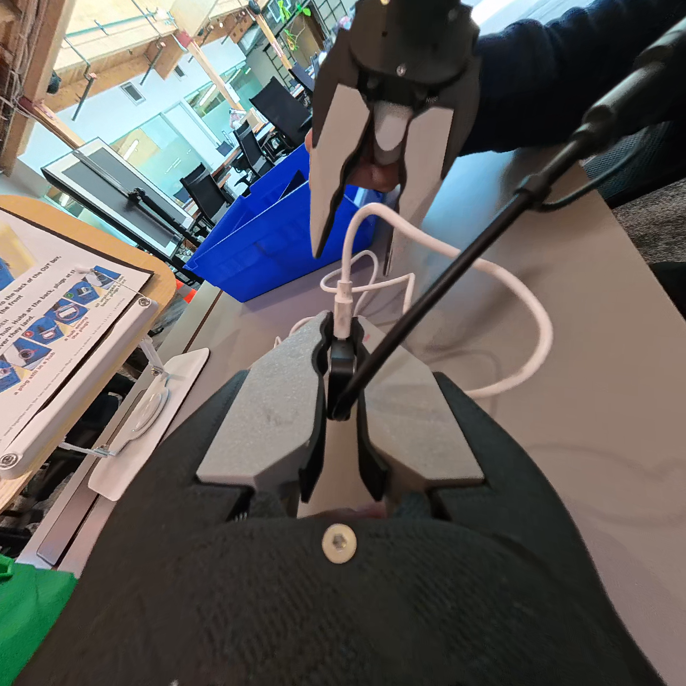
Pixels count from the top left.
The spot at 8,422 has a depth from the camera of 273 mm.
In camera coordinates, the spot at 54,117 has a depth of 4419 mm.
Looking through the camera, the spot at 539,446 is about 140 mm away.
